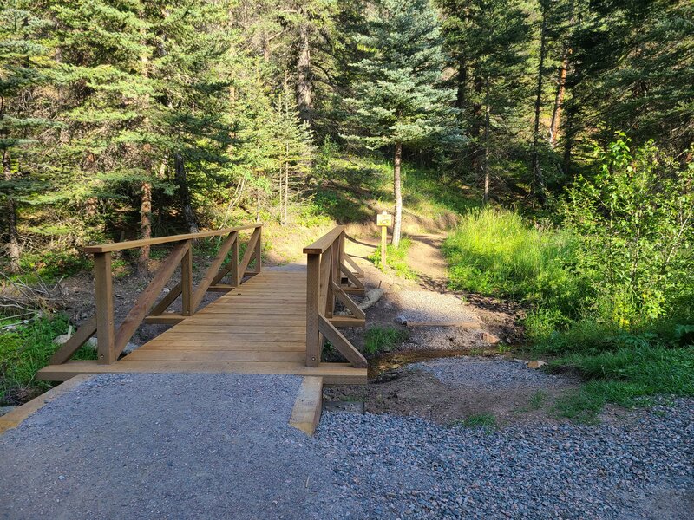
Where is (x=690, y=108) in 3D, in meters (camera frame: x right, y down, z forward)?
(8.61, -3.79, 10.22)

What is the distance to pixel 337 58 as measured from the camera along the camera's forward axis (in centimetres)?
1702

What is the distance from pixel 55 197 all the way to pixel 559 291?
29.9 feet

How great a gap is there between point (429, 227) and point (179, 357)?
15.2 metres

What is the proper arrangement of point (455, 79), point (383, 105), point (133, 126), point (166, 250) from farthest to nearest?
point (455, 79) → point (383, 105) → point (166, 250) → point (133, 126)

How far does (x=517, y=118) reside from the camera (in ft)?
59.1

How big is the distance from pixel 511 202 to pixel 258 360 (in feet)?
60.3

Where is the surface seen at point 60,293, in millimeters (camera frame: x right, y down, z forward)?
(-4797, 559, 6828)

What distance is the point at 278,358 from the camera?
402cm

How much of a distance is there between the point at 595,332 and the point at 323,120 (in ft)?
48.6

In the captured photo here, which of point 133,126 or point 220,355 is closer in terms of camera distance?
point 220,355

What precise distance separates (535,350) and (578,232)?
75.8 inches

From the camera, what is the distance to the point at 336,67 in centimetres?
1716

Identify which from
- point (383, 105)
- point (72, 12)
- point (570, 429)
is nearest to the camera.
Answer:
point (570, 429)

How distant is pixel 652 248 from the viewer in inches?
205

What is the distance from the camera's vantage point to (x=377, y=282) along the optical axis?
378 inches

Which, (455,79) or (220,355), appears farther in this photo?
(455,79)

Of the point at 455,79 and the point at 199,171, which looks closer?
the point at 199,171

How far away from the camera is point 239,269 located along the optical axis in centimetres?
744

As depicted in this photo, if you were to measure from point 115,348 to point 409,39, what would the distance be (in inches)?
442

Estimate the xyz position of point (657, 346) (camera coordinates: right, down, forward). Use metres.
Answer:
(3.26, 0.91, 4.29)

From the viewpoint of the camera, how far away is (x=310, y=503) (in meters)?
2.17

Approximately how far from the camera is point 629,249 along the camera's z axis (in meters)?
5.45
